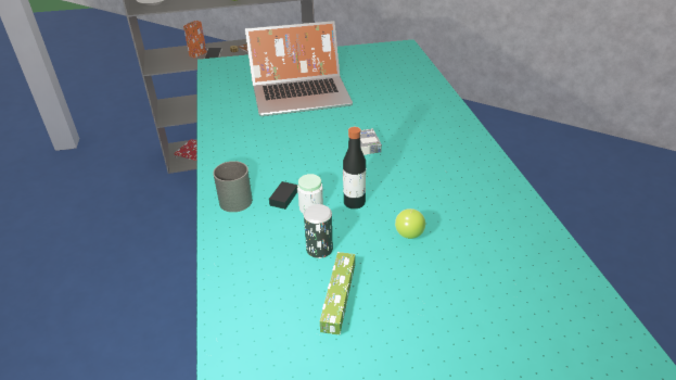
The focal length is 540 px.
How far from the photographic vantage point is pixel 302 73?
201.4cm

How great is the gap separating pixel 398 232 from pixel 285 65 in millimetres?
939

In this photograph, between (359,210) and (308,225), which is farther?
(359,210)

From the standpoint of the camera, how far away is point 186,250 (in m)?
2.61

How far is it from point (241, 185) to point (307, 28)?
2.726ft

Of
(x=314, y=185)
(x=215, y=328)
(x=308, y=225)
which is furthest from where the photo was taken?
(x=314, y=185)

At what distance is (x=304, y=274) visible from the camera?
1.26 metres

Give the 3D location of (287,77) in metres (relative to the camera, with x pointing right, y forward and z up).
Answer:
(-0.191, 2.007, 0.420)

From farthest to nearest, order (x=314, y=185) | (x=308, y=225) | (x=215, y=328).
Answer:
(x=314, y=185) > (x=308, y=225) > (x=215, y=328)

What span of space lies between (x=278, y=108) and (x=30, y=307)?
1.45m

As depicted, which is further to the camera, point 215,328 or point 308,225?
point 308,225

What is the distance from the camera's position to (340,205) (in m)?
1.46

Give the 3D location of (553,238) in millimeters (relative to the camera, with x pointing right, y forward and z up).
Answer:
(545, 1339, -122)

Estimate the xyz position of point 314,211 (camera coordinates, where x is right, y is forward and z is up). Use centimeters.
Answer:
(-5.6, 125.1, -4.9)

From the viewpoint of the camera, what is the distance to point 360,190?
1.41 meters

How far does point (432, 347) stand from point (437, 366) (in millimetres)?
43

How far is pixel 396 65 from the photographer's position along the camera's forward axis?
2134mm

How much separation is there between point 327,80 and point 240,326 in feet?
3.68

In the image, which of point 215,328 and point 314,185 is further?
point 314,185

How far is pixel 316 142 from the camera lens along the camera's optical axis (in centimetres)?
170.2

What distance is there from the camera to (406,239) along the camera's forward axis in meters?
1.35

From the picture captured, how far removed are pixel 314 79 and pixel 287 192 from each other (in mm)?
700

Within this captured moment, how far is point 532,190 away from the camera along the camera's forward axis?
1.49 metres
